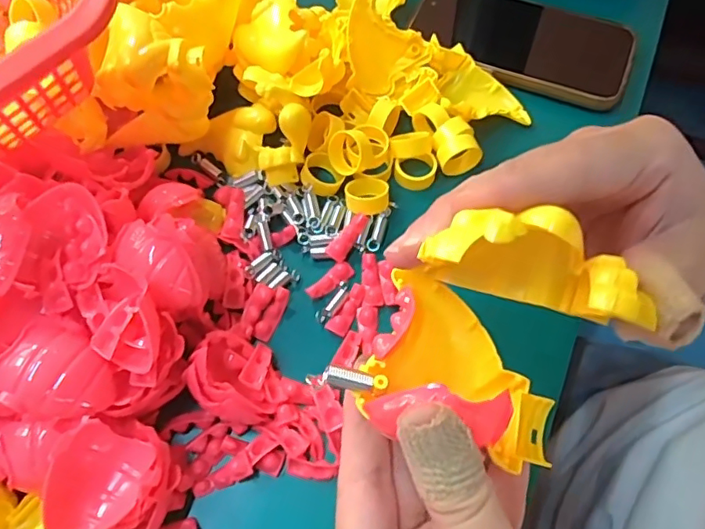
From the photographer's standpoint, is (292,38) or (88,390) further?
(292,38)

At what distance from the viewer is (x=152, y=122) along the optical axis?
30.8 centimetres

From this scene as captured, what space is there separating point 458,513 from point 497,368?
0.056 m

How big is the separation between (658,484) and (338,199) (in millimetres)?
243

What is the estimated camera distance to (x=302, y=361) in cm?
29.1

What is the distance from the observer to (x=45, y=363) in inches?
8.79

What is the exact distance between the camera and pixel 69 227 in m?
0.241

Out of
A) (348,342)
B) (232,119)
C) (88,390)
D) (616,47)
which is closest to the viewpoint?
(88,390)

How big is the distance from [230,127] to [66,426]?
0.622 feet

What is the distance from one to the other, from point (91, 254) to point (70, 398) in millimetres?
61

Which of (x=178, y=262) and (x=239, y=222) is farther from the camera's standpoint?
(x=239, y=222)

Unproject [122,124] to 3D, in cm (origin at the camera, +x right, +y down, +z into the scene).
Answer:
(-13.6, -8.3, 32.2)

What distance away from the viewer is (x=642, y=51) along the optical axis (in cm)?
37.2

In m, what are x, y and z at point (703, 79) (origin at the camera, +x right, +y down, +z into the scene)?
(0.563, -0.297, 0.874)

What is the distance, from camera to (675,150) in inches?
7.34

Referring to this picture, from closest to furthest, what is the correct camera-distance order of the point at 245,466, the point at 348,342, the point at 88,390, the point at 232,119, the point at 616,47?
1. the point at 88,390
2. the point at 245,466
3. the point at 348,342
4. the point at 232,119
5. the point at 616,47

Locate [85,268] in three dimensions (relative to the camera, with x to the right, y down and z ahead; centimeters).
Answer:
(-11.7, 0.2, 23.9)

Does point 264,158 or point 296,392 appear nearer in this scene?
point 296,392

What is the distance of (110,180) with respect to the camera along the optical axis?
292mm

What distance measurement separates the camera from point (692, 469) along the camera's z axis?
29.3cm

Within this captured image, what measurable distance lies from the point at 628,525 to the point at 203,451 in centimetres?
23.3

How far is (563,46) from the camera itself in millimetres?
404

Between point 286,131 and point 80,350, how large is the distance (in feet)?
0.513
